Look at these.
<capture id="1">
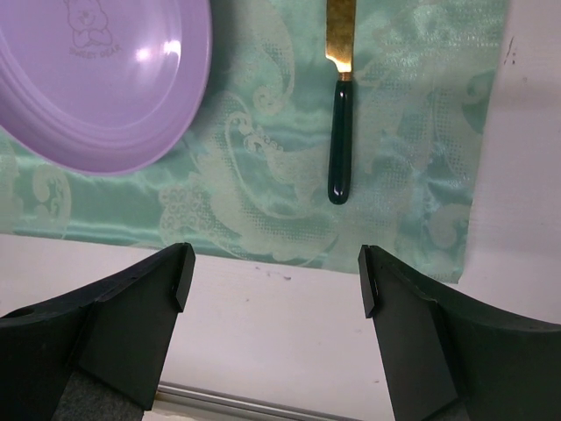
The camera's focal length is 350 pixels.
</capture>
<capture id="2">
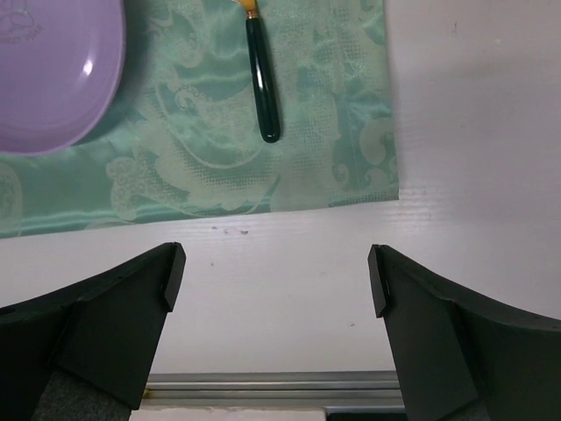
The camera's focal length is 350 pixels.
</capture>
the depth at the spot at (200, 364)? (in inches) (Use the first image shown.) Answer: 14.2
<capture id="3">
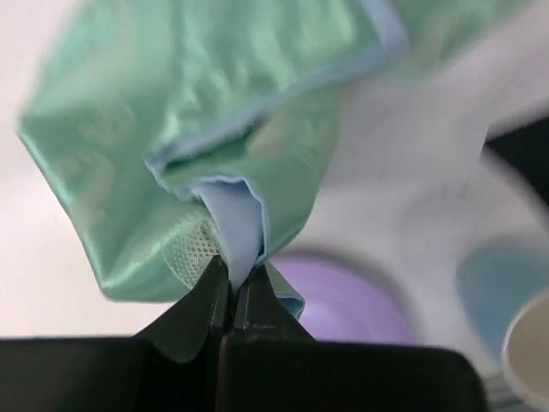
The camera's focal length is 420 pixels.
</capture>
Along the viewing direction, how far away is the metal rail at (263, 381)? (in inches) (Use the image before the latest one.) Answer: 14.5
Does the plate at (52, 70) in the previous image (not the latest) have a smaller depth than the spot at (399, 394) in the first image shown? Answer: No
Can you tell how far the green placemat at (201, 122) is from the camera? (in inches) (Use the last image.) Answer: 11.3
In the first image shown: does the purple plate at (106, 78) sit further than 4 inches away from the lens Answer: Yes
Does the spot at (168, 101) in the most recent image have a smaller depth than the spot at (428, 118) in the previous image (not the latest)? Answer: No
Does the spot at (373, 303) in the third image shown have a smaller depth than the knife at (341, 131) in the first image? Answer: No
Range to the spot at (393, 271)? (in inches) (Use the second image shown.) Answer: 4.9
